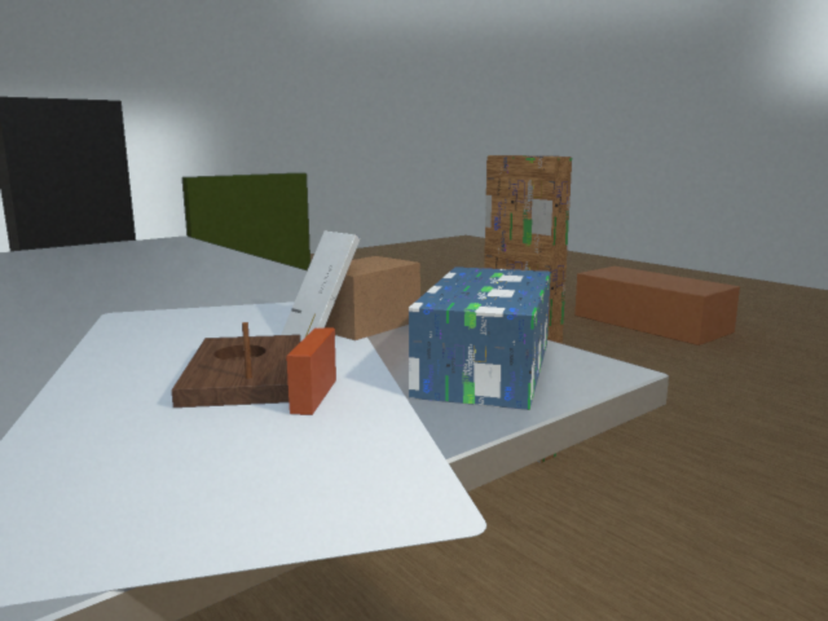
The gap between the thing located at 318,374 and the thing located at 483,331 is 6.5 centimeters.
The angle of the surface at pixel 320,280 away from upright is 32°.
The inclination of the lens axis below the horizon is 14°.
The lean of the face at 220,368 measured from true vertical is 90°.
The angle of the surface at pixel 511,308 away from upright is 88°.
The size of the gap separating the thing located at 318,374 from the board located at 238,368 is 0.5 centimeters.
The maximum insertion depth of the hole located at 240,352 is 1.1 centimeters.
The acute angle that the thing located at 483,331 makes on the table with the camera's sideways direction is 75°.
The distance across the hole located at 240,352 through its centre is 4.4 centimeters.
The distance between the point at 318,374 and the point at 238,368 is 8.4 centimeters.
